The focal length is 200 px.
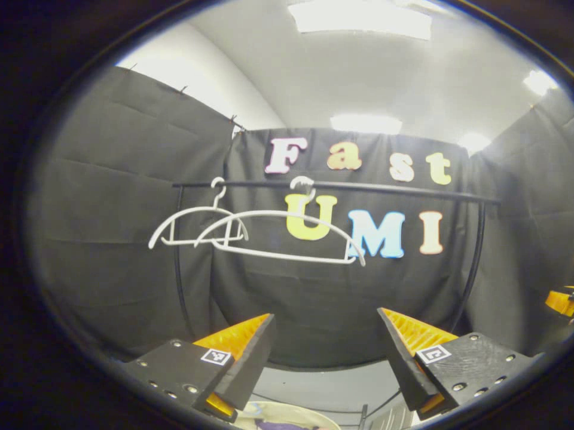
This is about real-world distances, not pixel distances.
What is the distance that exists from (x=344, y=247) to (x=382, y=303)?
499 mm

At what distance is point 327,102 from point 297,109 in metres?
0.595

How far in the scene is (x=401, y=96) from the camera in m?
1.905

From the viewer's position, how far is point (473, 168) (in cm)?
76.2

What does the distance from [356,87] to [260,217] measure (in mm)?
2502

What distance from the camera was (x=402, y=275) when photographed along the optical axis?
975 mm

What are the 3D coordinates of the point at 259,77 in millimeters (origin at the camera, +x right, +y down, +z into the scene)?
(-522, -2281, 2111)

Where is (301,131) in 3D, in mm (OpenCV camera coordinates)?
(95, -777, 1421)

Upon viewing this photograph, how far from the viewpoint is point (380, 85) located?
6.023 ft

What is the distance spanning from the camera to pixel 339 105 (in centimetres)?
260.7

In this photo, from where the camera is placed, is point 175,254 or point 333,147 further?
point 333,147

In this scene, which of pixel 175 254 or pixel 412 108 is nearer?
pixel 175 254

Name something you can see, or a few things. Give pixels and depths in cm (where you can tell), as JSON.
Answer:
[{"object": "black rail", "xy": [355, 188], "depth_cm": 38.5}, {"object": "laundry hamper", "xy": [289, 418]}]

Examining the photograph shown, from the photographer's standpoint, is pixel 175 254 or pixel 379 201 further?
pixel 379 201

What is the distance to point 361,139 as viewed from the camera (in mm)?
1278

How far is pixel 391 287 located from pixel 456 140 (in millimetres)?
3590

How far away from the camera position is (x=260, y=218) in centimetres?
131.1

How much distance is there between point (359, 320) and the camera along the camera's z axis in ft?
3.232
